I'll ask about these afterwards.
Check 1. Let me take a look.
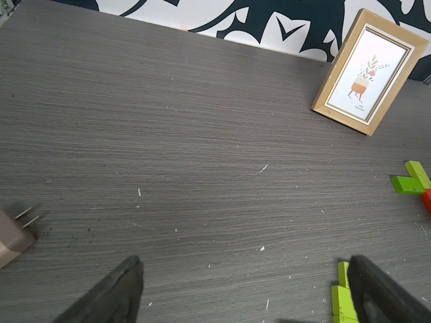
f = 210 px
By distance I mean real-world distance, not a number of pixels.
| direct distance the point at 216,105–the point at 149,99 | 0.114 m |
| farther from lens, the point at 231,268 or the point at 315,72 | the point at 315,72 |
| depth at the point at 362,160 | 0.394 m |
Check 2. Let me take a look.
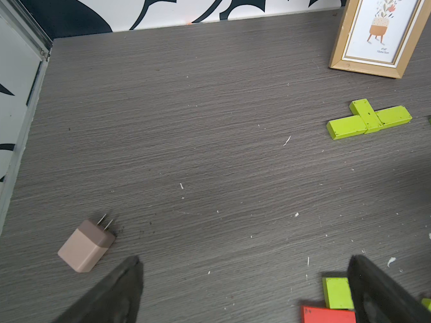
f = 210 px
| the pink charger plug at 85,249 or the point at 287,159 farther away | the point at 287,159 |
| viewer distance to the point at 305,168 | 0.327 m |
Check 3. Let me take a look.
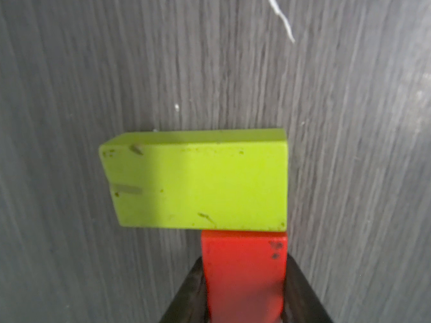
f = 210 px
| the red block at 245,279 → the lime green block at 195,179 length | 0.041 m |
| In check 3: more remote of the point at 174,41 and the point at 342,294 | the point at 342,294 |
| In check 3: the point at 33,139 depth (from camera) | 0.093 m |
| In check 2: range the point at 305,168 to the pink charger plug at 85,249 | 0.314 m |
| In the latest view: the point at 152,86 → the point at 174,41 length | 0.016 m |
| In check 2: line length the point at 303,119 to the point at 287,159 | 0.084 m |
